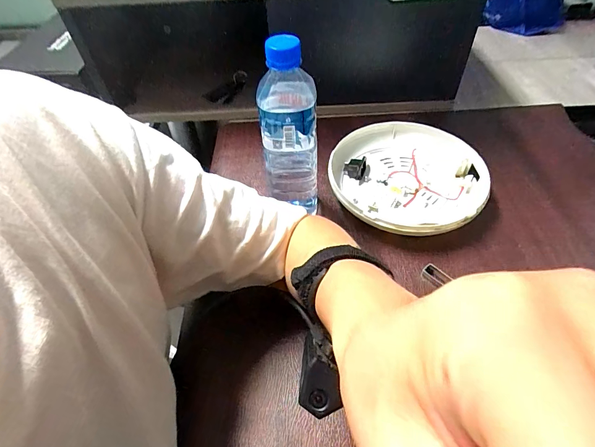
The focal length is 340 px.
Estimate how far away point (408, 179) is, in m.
0.46
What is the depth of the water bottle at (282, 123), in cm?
38.2
